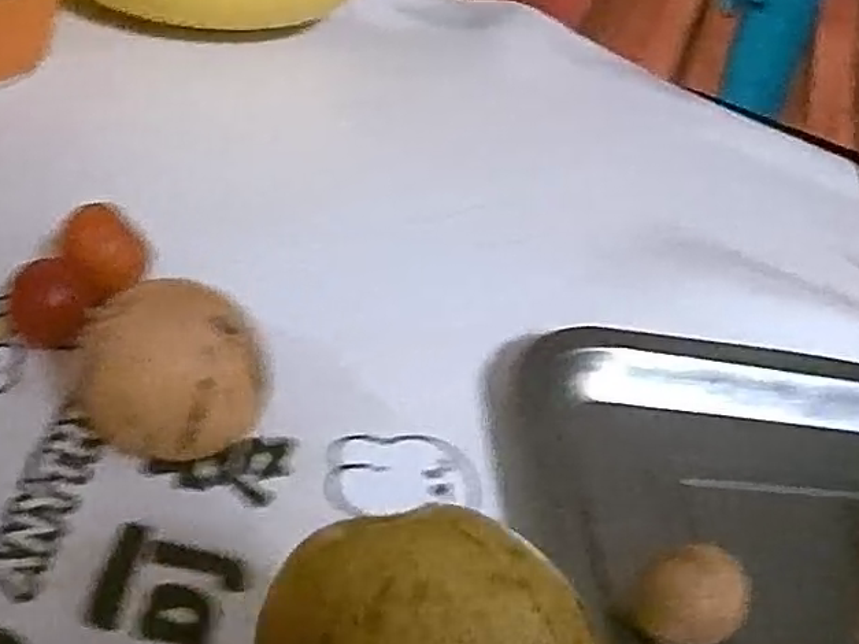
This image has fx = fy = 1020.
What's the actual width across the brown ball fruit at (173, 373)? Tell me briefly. My estimate is 46 millimeters.
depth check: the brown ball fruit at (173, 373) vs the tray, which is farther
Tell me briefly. The farther one is the tray.
